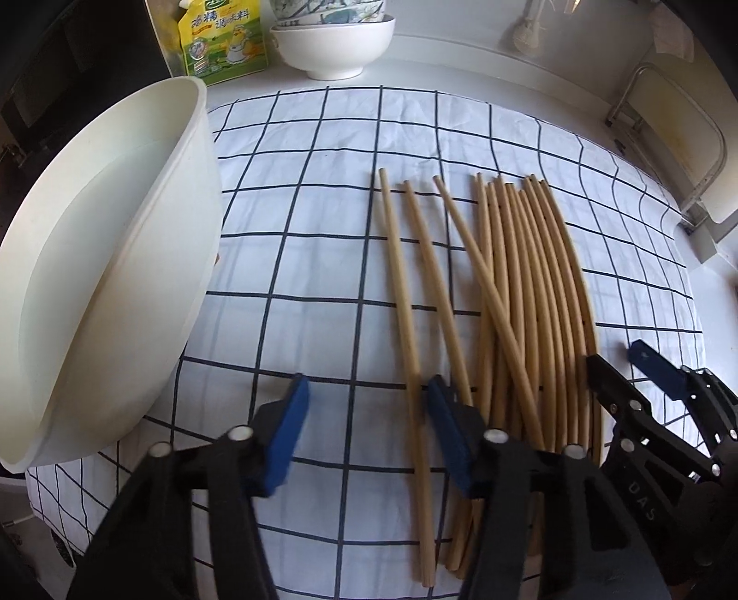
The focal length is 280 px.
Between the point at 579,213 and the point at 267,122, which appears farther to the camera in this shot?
the point at 267,122

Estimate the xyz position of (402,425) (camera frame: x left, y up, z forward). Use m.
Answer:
(-0.016, -0.052, 0.118)

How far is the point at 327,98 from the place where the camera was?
0.628 feet

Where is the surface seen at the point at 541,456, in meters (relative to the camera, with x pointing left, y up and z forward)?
(-0.054, -0.046, 0.067)

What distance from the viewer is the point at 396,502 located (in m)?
0.10

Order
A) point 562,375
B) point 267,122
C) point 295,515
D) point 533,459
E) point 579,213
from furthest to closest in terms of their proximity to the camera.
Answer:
point 267,122
point 579,213
point 562,375
point 295,515
point 533,459

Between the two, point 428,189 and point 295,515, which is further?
point 428,189

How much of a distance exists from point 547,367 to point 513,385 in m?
0.02

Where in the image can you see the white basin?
[92, 286]

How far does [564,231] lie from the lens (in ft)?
0.52

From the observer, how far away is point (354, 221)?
0.16 m

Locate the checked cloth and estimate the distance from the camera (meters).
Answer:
(323, 259), 0.148 meters

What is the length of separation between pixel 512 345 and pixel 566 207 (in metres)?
0.14

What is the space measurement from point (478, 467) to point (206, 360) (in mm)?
131

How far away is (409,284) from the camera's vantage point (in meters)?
0.14

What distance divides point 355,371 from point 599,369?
131 millimetres

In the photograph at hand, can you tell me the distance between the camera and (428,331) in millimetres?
134

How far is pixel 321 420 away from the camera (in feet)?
0.39

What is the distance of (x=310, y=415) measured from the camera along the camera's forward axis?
0.12 metres
